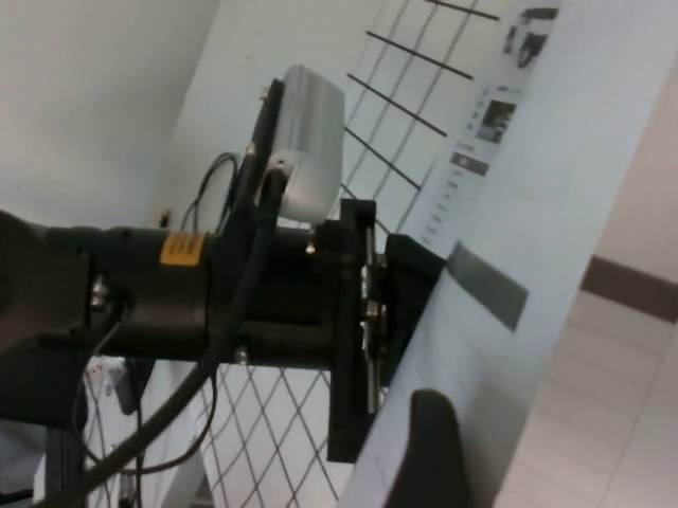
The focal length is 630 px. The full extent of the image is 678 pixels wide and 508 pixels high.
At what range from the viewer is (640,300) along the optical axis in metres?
0.264

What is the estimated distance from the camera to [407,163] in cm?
49.6

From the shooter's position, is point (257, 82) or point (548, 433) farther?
point (257, 82)

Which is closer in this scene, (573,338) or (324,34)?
(573,338)

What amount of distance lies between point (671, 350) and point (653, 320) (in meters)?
0.014

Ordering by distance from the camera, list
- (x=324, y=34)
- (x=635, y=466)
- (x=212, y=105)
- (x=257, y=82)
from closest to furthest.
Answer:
1. (x=635, y=466)
2. (x=324, y=34)
3. (x=257, y=82)
4. (x=212, y=105)

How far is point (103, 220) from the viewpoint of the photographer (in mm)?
1500

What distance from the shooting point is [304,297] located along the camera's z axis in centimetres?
26.7

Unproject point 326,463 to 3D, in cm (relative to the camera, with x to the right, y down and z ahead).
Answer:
(-0.5, 13.9, 46.1)

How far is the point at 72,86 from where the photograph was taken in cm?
127.9

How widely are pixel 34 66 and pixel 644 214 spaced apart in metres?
1.254

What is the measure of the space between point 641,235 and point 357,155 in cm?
33.4

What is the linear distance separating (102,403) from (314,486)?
2.353 feet

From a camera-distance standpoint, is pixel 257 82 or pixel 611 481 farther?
pixel 257 82

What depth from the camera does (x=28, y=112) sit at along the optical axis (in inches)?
50.64

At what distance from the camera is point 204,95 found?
109.7 centimetres

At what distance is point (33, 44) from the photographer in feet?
3.968

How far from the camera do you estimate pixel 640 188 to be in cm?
26.5

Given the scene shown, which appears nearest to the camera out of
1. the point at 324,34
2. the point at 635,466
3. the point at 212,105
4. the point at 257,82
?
the point at 635,466

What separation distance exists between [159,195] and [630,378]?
1032mm

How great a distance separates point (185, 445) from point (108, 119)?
87.4 centimetres

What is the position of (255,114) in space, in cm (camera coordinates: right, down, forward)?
(-10.3, -20.8, 84.4)

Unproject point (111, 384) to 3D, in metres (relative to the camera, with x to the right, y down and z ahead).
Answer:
(-0.363, 0.186, 1.050)
